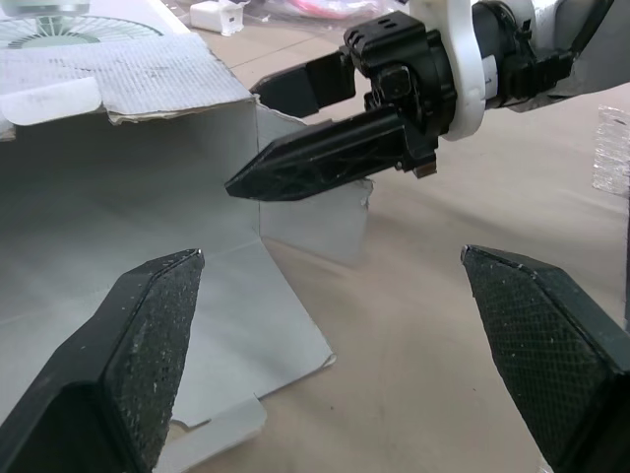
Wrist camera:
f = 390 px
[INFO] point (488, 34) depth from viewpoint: 16.6 cm
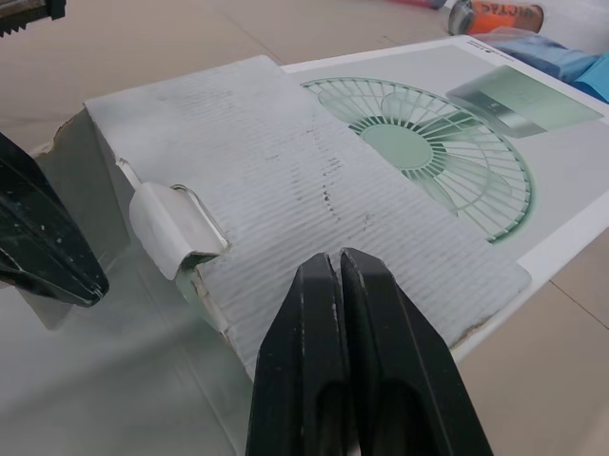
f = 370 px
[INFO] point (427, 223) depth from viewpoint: 12.3 cm
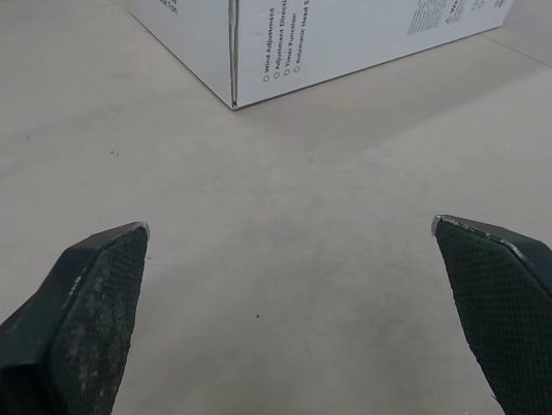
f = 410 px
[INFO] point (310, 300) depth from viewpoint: 14.2 cm
